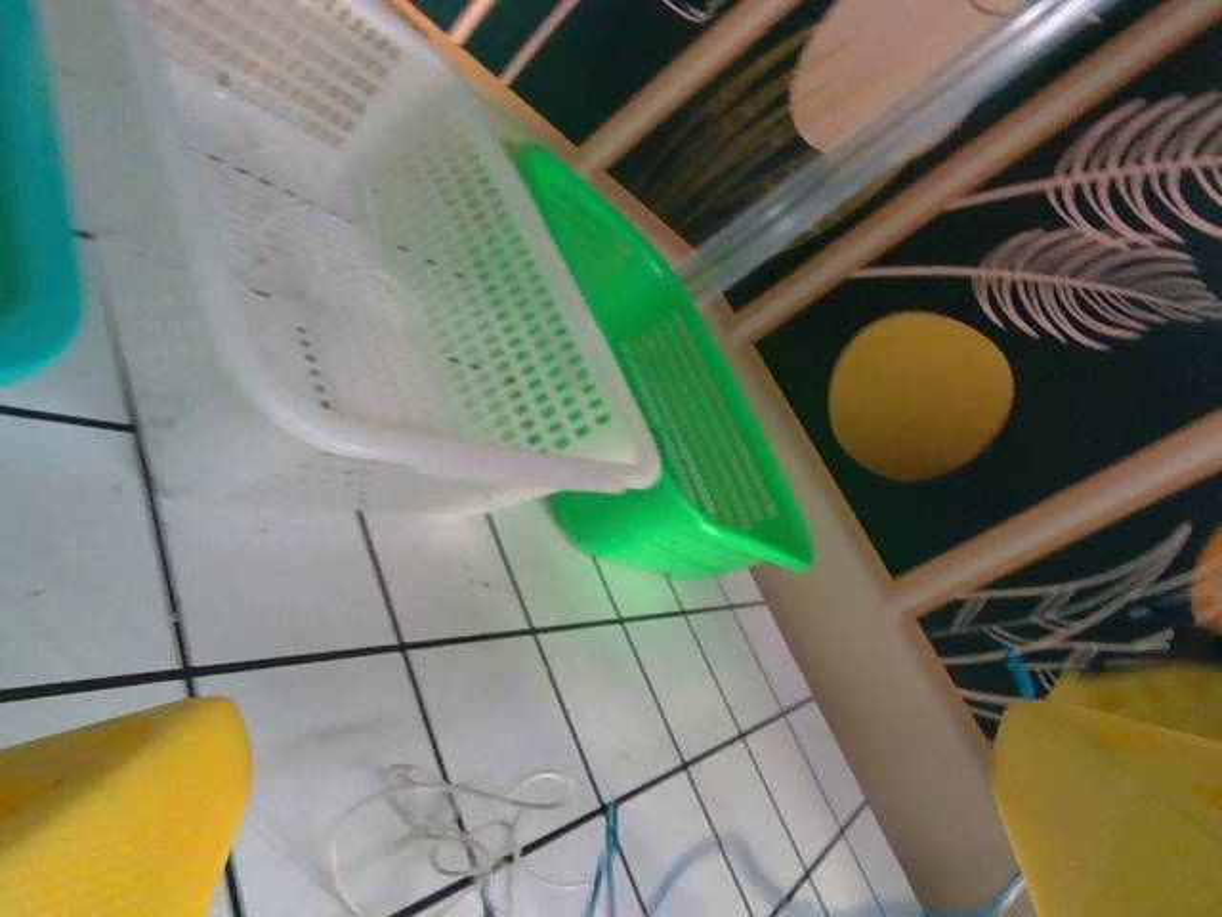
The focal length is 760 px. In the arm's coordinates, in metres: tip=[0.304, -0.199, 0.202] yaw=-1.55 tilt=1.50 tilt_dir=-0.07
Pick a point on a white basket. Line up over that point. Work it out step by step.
White basket: at (358, 325)
Going straight down, the gripper lands: below the picture
Offset right in the picture ~ -0.026 m
Offset up in the picture ~ 0.354 m
Picture right, in the arm's axes = (cos(yaw), sin(yaw)) = (cos(-1.55), sin(-1.55)) = (0.021, -1.000)
Picture up, in the arm's axes = (-sin(yaw), cos(yaw)) = (1.000, 0.021)
Move = offset right * picture right + offset up * picture up = -0.026 * (0.021, -1.000) + 0.354 * (1.000, 0.021) = (0.353, 0.033) m
Goal = tip + move = (0.304, -0.199) + (0.353, 0.033) = (0.657, -0.166) m
Distance to move = sqrt(0.353**2 + 0.033**2) = 0.355 m
Lined up to begin with (within 0.02 m)? 0.355 >= 0.02, so no
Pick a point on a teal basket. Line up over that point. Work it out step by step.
Teal basket: at (41, 277)
Going straight down, the gripper lands: below the picture
Offset right in the picture ~ -0.101 m
Offset up in the picture ~ 0.103 m
Picture right, in the arm's axes = (cos(yaw), sin(yaw)) = (cos(-1.55), sin(-1.55)) = (0.021, -1.000)
Picture up, in the arm's axes = (-sin(yaw), cos(yaw)) = (1.000, 0.021)
Move = offset right * picture right + offset up * picture up = -0.101 * (0.021, -1.000) + 0.103 * (1.000, 0.021) = (0.101, 0.103) m
Goal = tip + move = (0.304, -0.199) + (0.101, 0.103) = (0.405, -0.096) m
Distance to move = sqrt(0.101**2 + 0.103**2) = 0.144 m
Lined up to begin with (within 0.02 m)? 0.144 >= 0.02, so no
